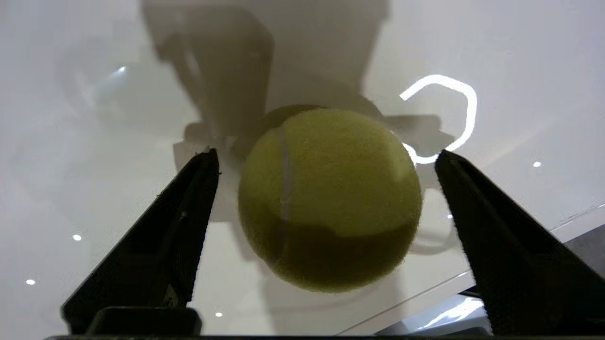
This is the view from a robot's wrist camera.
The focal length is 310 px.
(1) Jaw opening for the fuzzy yellow-green tennis ball?
[a] 1.7 cm [b] 5.6 cm [c] 3.1 cm
Solution: b
